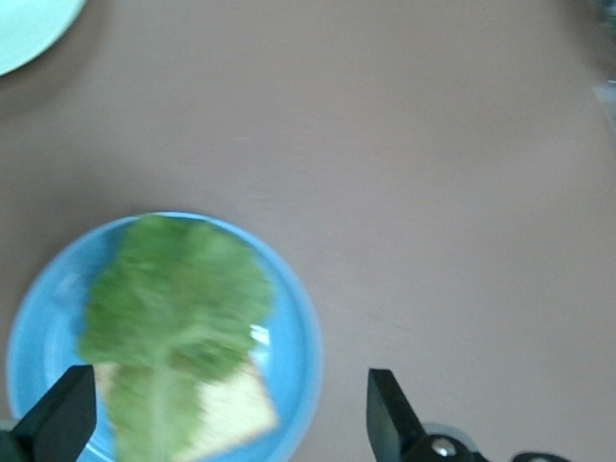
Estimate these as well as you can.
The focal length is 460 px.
Rotating the image by a full turn, which half holds the lettuce near (176, 302), left or right? Left
Which side of the image has the plate near (46, 332) in it, left or right? Left
In an image editor, if I drag the gripper horizontally until it overlaps the lettuce near (176, 302), which direction, left or right, do I drag? Left
